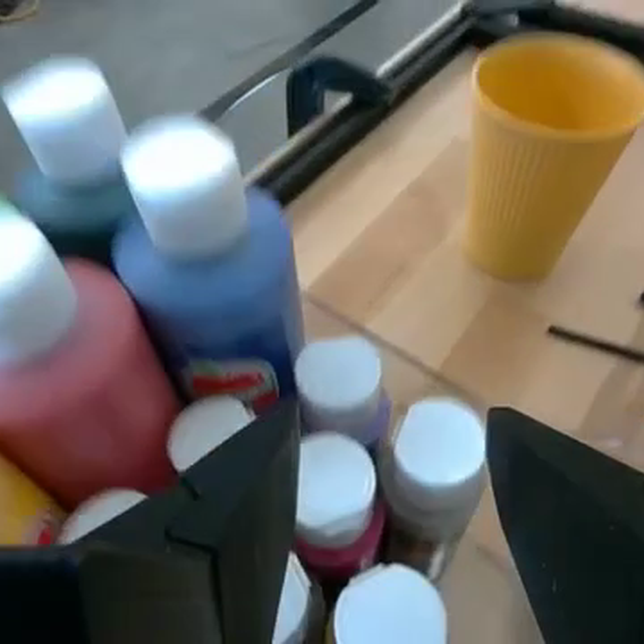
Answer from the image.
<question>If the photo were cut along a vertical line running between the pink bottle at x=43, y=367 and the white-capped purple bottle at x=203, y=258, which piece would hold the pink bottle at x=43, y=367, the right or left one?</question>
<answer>left</answer>
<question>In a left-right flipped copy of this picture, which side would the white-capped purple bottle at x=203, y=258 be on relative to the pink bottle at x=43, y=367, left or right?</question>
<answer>left</answer>
